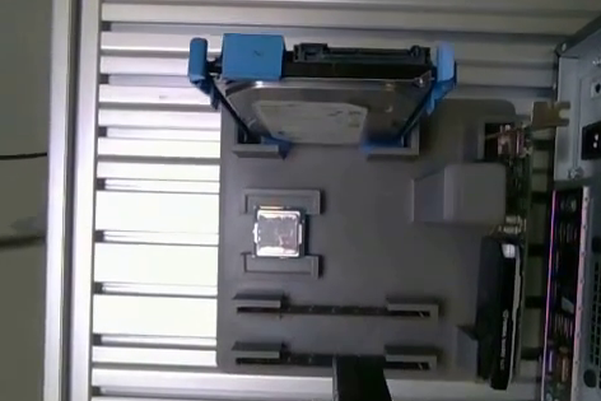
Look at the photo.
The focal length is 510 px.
Before I do anything, I need to know how wide the small square silver processor chip is. 0.035 metres wide.
How far off is the small square silver processor chip from whoever took this picture? 0.359 metres, roughly.
